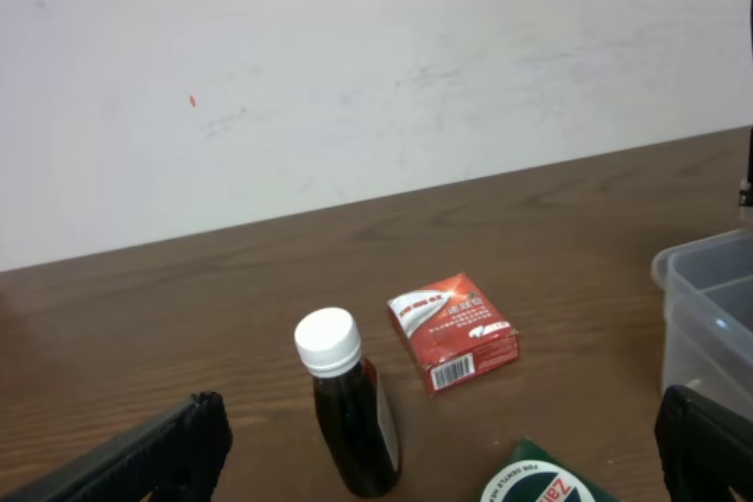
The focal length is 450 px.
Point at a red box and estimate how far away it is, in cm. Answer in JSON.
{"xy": [458, 333], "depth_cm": 31.7}
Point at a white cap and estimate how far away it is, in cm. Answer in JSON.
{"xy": [326, 335], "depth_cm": 22.0}
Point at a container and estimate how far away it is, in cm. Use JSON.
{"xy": [732, 278], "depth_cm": 26.9}
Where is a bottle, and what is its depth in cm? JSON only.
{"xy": [359, 427], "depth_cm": 23.3}
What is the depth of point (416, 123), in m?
0.57
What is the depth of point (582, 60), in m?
0.56
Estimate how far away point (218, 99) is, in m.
0.53
